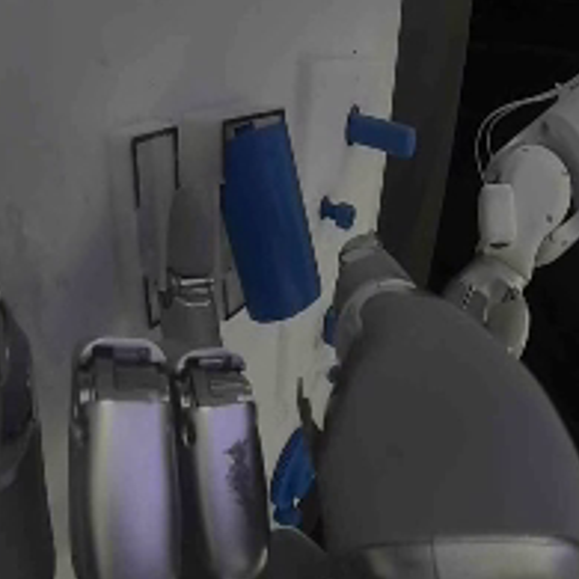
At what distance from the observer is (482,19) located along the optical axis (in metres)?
1.06

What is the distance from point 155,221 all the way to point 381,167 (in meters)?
0.25

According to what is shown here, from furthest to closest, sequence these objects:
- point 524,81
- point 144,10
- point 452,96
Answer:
point 524,81, point 452,96, point 144,10

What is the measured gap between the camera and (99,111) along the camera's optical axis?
11.1 centimetres

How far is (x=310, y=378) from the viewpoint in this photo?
0.31m

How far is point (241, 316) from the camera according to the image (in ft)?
0.68

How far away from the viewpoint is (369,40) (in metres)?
0.26

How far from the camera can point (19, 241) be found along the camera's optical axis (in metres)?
0.10

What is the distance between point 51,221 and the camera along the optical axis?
106 millimetres

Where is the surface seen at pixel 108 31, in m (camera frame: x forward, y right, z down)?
(0.105, -0.055, -0.064)

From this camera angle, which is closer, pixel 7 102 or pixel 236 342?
pixel 7 102

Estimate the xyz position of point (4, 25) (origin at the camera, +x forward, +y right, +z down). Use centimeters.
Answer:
(7.9, -7.3, -5.5)

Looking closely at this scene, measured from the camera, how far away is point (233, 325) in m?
0.20

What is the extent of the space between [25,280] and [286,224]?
0.09m

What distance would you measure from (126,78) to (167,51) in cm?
1.9

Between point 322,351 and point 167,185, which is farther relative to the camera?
point 322,351

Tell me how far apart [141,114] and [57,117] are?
0.100 feet

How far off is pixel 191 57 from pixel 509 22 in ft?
4.22

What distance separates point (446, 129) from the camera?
22.21 inches

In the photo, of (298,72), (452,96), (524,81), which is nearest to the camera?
(298,72)

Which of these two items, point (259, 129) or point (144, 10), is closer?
point (144, 10)

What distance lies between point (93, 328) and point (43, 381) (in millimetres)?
23

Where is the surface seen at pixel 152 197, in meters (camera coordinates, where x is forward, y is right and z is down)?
(0.124, -0.044, -0.024)
